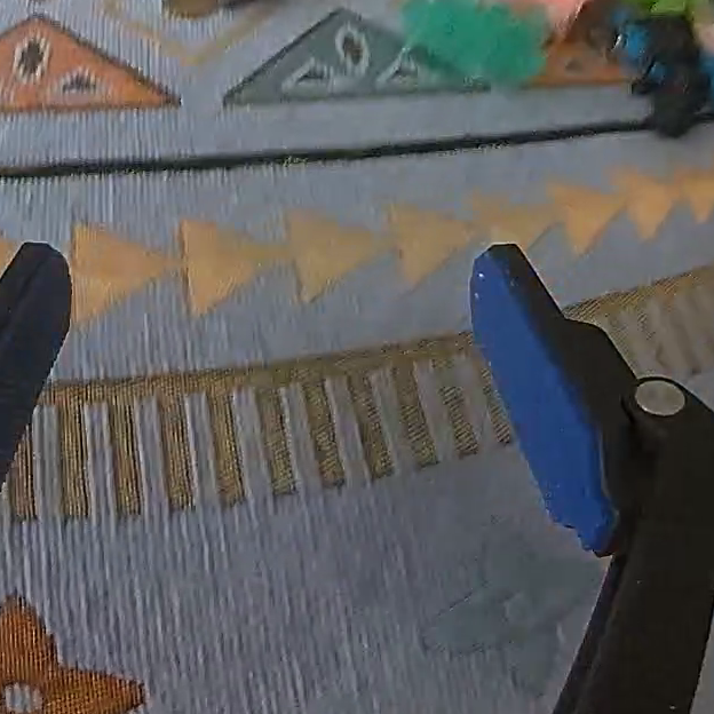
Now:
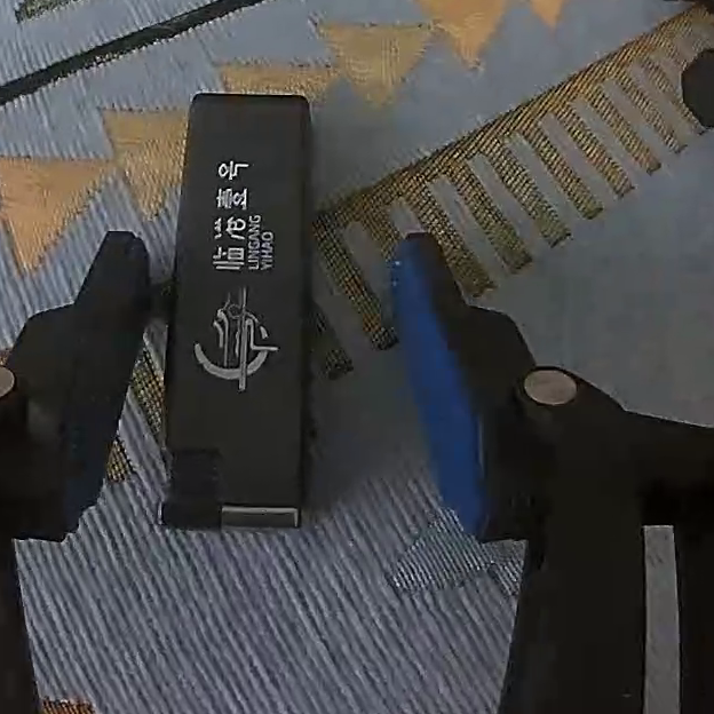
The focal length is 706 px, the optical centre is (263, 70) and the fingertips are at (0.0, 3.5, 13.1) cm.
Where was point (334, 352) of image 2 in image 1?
[426, 450]
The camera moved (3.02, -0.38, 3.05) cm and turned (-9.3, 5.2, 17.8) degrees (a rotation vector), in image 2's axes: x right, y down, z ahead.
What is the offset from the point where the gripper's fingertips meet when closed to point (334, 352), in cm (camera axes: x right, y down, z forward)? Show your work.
Match in image 1: (426, 450)
Lens distortion: too large to triangulate
Depth by eye: about 11.9 cm
Right of the camera: about 1.3 cm
Down from the camera: about 5.1 cm
Offset = (right, down, depth) - fingertips = (1.3, 5.1, 11.9) - (0.0, 3.5, 13.1) = (1.3, 1.6, -1.2) cm
Between the fingers? maybe
